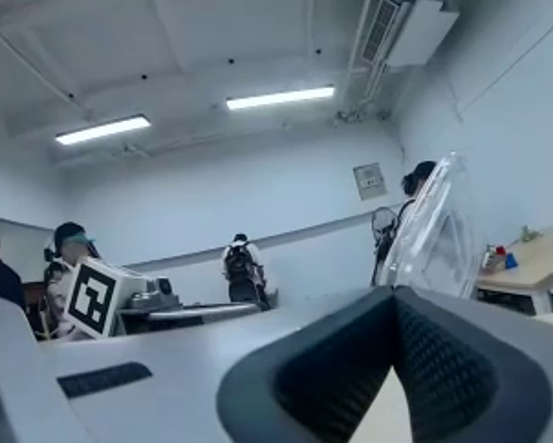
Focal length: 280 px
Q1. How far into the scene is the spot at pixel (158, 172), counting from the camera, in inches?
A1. 179.6 inches

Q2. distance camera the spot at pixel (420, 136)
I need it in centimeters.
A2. 338.4 centimeters

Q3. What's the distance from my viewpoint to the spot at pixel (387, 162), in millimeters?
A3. 4229 millimeters

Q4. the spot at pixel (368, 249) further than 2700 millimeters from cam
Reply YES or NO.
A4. YES

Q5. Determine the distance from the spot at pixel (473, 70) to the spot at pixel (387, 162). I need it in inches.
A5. 93.2 inches

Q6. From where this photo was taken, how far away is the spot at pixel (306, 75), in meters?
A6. 3.298 meters

